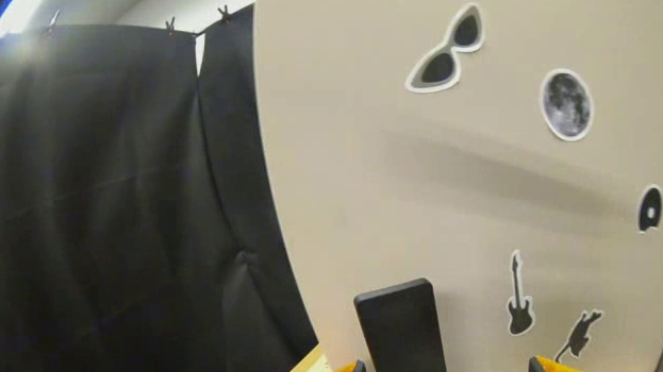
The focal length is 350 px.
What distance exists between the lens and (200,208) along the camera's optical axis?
105.0 cm

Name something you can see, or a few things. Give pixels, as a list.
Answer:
- small dark disc (650, 208)
- round moon (566, 106)
- shoe cabinet door (431, 176)

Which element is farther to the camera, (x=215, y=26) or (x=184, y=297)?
(x=215, y=26)

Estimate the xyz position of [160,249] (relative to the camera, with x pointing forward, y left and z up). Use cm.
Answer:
(92.8, 52.0, -18.7)

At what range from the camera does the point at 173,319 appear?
2.935 feet

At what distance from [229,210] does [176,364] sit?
22.48 inches

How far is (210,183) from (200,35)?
2.158 ft

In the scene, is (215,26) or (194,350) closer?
(194,350)

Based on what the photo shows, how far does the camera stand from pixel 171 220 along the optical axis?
3.206 ft

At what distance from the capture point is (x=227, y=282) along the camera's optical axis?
1.033m

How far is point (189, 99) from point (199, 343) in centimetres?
88.1

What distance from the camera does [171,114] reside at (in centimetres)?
104.5

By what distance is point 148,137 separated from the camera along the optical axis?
0.970m

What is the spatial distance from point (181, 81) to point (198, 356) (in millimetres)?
1000

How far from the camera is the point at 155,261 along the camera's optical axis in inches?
35.71

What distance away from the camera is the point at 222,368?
938mm

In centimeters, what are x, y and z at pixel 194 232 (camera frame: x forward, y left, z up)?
(101.7, 43.4, -14.6)
